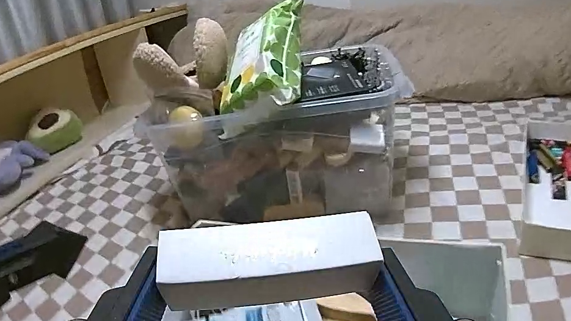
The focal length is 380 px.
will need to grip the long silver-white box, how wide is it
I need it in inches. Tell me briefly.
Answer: Probably around 0.9 inches.
